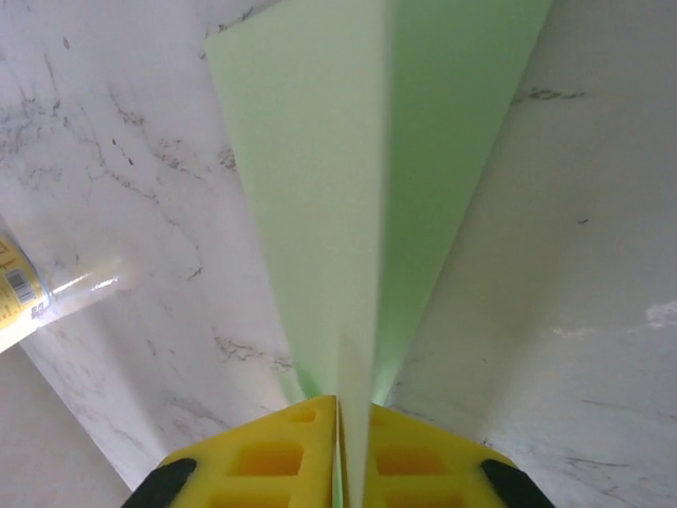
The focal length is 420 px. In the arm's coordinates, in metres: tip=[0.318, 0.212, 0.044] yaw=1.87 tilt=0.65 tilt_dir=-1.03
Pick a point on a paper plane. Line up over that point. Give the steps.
Paper plane: at (360, 159)
Going straight down, the gripper lands at: (410, 337)
Gap right in the image ~ -0.016 m
Gap up in the image ~ 0.049 m
Image right, in the arm's axes = (cos(yaw), sin(yaw)) = (cos(1.87), sin(1.87)) = (-0.295, 0.956)
Image up, in the arm's axes = (-sin(yaw), cos(yaw)) = (-0.956, -0.295)
Move = gap right * image right + gap up * image up = -0.016 * (-0.295, 0.956) + 0.049 * (-0.956, -0.295) = (-0.042, -0.030) m
Goal = tip + move = (0.318, 0.212) + (-0.042, -0.030) = (0.276, 0.182) m
Distance to move = sqrt((-0.042)**2 + (-0.030)**2) = 0.052 m
Lined up before moving (within 0.02 m)? 0.052 >= 0.02, so no
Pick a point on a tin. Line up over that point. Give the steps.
Tin: at (16, 291)
Going straight down, the gripper lands at: (410, 337)
Gap right in the image ~ -0.315 m
Gap up in the image ~ -0.111 m, after correcting for the viewing angle (in raw pixels, the point is above the landing spot)
Image right, in the arm's axes = (cos(yaw), sin(yaw)) = (cos(1.87), sin(1.87)) = (-0.295, 0.956)
Image up, in the arm's axes = (-sin(yaw), cos(yaw)) = (-0.956, -0.295)
Move = gap right * image right + gap up * image up = -0.315 * (-0.295, 0.956) + (-0.111) * (-0.956, -0.295) = (0.199, -0.268) m
Goal = tip + move = (0.318, 0.212) + (0.199, -0.268) = (0.517, -0.056) m
Distance to move = sqrt(0.199**2 + (-0.268)**2) = 0.334 m
Lined up before moving (within 0.02 m)? 0.334 >= 0.02, so no
